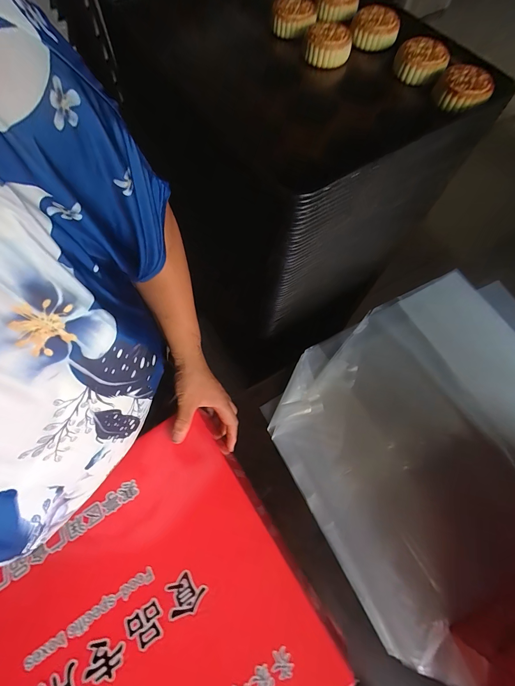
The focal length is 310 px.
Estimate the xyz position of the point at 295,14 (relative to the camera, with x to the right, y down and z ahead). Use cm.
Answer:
(6.2, -54.6, 51.1)

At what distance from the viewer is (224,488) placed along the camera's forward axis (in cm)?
50.5

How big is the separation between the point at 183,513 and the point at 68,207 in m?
0.484

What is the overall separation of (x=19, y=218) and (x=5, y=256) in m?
0.021

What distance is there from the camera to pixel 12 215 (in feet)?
0.513

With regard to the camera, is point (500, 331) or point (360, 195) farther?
point (500, 331)

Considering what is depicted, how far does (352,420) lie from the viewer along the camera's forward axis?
1.831 ft

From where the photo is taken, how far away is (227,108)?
566mm

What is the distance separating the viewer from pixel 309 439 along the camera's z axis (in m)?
0.554

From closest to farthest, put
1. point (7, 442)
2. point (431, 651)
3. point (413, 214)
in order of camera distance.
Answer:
point (7, 442), point (431, 651), point (413, 214)

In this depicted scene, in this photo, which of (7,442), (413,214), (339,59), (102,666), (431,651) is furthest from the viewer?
(413,214)

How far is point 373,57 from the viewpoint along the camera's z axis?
0.497 m

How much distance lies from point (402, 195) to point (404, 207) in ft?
0.194

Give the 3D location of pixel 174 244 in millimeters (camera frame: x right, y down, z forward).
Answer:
(-109, -129, 402)

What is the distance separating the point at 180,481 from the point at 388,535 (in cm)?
34.8

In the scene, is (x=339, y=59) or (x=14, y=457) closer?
(x=14, y=457)

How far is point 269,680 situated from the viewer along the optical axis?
0.991 ft

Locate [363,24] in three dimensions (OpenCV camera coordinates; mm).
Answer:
(177, -531, 512)

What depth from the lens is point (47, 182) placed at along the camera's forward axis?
0.551 ft

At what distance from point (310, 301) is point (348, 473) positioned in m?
0.336

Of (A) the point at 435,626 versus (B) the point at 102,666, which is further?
(A) the point at 435,626

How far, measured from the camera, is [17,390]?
0.666ft

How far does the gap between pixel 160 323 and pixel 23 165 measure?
271 millimetres
